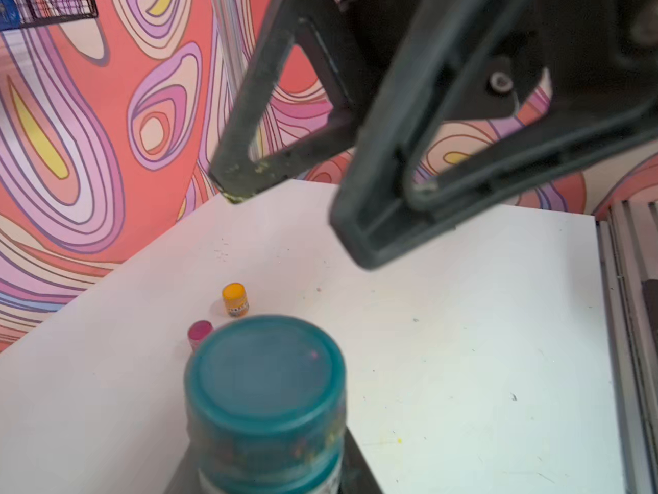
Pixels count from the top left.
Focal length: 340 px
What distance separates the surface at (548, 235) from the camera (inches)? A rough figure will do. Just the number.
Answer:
23
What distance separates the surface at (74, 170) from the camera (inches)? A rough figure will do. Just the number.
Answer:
20
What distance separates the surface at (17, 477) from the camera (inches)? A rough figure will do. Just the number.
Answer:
12
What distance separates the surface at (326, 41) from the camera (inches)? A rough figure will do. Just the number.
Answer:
5
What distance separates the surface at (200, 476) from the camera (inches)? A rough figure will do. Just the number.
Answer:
3
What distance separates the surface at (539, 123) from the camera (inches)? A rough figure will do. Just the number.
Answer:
3
